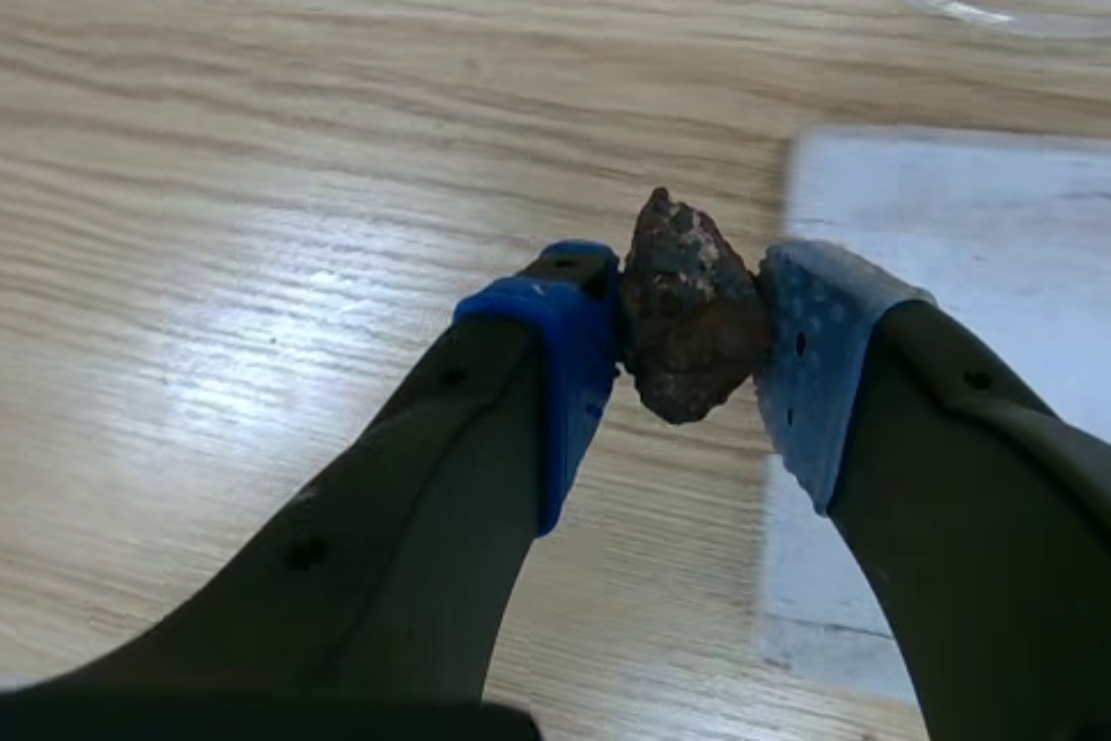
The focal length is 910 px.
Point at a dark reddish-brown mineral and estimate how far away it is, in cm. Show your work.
Position in the image: (698, 333)
Edge pixels: (691, 210), (701, 419)
Size in pixels = √((701 - 691)² + (419 - 210)²) = 209 px
Real size ≈ 3.1 cm
Distance = focal length · real size / size in pixels = 910 · 3.1 / 209 = 13.5 cm
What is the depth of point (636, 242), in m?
0.132
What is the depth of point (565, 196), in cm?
15.6
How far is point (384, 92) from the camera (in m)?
0.159
